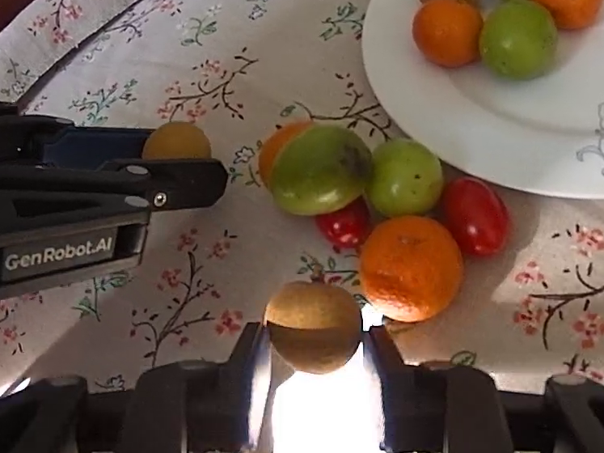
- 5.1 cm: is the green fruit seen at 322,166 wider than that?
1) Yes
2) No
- 2
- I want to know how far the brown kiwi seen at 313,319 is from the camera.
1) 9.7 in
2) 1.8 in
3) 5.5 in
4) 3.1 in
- 3
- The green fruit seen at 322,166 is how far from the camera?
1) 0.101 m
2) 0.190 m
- 2
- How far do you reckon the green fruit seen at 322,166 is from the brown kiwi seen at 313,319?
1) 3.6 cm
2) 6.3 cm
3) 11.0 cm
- 2
